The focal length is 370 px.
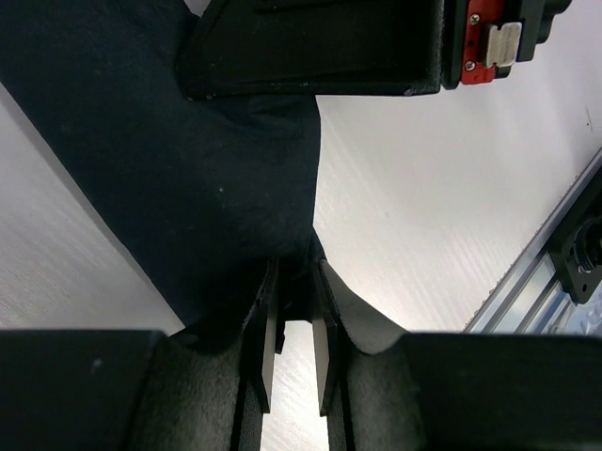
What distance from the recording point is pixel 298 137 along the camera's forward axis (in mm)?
146

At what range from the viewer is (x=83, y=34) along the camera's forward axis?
108 mm

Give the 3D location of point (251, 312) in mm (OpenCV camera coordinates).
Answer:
(-13, 22, 95)

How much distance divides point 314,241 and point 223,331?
0.083 meters

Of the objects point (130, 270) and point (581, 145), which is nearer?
point (130, 270)

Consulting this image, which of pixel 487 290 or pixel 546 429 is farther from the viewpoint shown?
pixel 487 290

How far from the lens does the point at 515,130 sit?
9.18 inches

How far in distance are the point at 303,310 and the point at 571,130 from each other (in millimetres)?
248

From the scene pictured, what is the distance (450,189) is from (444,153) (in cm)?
2.1

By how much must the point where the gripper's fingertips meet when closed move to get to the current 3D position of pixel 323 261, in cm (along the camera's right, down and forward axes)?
(1.2, -0.5, -0.1)

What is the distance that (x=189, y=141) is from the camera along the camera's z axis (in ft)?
0.411

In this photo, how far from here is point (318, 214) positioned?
169mm

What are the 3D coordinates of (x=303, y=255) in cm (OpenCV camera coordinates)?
(0.1, 1.1, 15.3)

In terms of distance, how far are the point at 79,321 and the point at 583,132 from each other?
1.115 ft

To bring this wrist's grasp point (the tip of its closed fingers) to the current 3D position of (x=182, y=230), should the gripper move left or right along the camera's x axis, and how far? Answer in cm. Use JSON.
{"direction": "left", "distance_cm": 3.9}

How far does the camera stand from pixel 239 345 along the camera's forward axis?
7.2 centimetres

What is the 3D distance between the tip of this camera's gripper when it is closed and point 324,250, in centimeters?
2.8

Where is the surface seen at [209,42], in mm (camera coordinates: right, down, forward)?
(-29, -57, 114)

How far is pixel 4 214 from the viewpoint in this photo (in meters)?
0.113

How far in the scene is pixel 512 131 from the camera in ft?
0.758

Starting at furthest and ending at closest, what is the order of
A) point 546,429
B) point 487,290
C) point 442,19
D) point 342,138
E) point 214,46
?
1. point 487,290
2. point 342,138
3. point 214,46
4. point 442,19
5. point 546,429

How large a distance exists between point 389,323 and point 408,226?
0.117 m

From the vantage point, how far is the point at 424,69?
0.319 ft

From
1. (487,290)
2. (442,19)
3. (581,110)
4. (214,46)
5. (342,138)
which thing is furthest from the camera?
(581,110)

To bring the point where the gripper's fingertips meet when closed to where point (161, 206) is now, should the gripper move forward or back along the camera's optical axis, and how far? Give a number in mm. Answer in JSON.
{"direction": "back", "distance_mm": 24}

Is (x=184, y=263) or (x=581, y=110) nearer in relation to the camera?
(x=184, y=263)

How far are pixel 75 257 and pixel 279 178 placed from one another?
0.251ft
